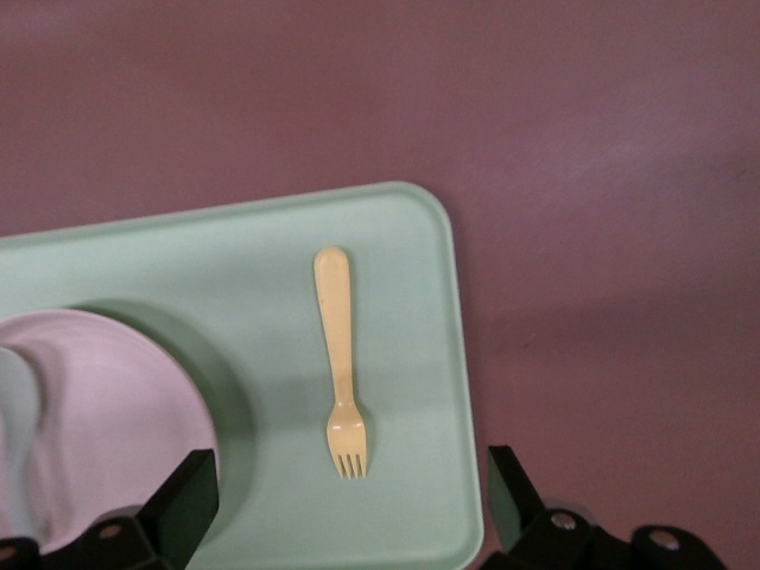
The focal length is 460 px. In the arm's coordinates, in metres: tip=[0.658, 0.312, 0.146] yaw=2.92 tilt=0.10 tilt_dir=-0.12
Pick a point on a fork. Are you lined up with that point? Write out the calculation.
Fork: at (347, 434)
Spot straight below the gripper: (386, 351)
Offset right in the image ≈ -0.026 m
Offset up in the image ≈ -0.055 m
Image right, in the arm's axes = (cos(yaw), sin(yaw)) = (cos(2.92), sin(2.92)) = (-0.976, 0.220)
Image up, in the arm's axes = (-sin(yaw), cos(yaw)) = (-0.220, -0.976)
Move = offset right × image right + offset up × image up = -0.026 × (-0.976, 0.220) + (-0.055) × (-0.220, -0.976) = (0.037, 0.048) m
New position = tip + move = (0.658, 0.312) + (0.037, 0.048) = (0.695, 0.360) m
Distance to move = √(0.037² + 0.048²) = 0.061 m
Lined up (within 0.02 m)? 0.061 ≥ 0.02, so no
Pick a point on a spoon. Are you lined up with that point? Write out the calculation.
Spoon: at (19, 391)
Spot straight below the gripper: (386, 351)
Offset right in the image ≈ -0.243 m
Offset up in the image ≈ -0.026 m
Image right, in the arm's axes = (cos(yaw), sin(yaw)) = (cos(2.92), sin(2.92)) = (-0.976, 0.220)
Image up, in the arm's axes = (-sin(yaw), cos(yaw)) = (-0.220, -0.976)
Move = offset right × image right + offset up × image up = -0.243 × (-0.976, 0.220) + (-0.026) × (-0.220, -0.976) = (0.243, -0.028) m
New position = tip + move = (0.658, 0.312) + (0.243, -0.028) = (0.901, 0.284) m
Distance to move = √(0.243² + (-0.028)²) = 0.245 m
Lined up (within 0.02 m)? 0.245 ≥ 0.02, so no
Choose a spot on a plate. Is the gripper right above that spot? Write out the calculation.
Plate: at (125, 415)
Spot straight below the gripper: (386, 351)
Offset right in the image ≈ -0.182 m
Offset up in the image ≈ -0.047 m
Image right, in the arm's axes = (cos(yaw), sin(yaw)) = (cos(2.92), sin(2.92)) = (-0.976, 0.220)
Image up, in the arm's axes = (-sin(yaw), cos(yaw)) = (-0.220, -0.976)
Move = offset right × image right + offset up × image up = -0.182 × (-0.976, 0.220) + (-0.047) × (-0.220, -0.976) = (0.188, 0.006) m
New position = tip + move = (0.658, 0.312) + (0.188, 0.006) = (0.846, 0.318) m
Distance to move = √(0.188² + 0.006²) = 0.188 m
Lined up (within 0.02 m)? 0.188 ≥ 0.02, so no
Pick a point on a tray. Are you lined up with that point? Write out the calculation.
Tray: at (215, 282)
Spot straight below the gripper: (386, 351)
Offset right in the image ≈ -0.113 m
Offset up in the image ≈ 0.045 m
Image right, in the arm's axes = (cos(yaw), sin(yaw)) = (cos(2.92), sin(2.92)) = (-0.976, 0.220)
Image up, in the arm's axes = (-sin(yaw), cos(yaw)) = (-0.220, -0.976)
Move = offset right × image right + offset up × image up = -0.113 × (-0.976, 0.220) + 0.045 × (-0.220, -0.976) = (0.100, -0.069) m
New position = tip + move = (0.658, 0.312) + (0.100, -0.069) = (0.758, 0.243) m
Distance to move = √(0.100² + (-0.069)²) = 0.121 m
Lined up (within 0.02 m)? 0.121 ≥ 0.02, so no
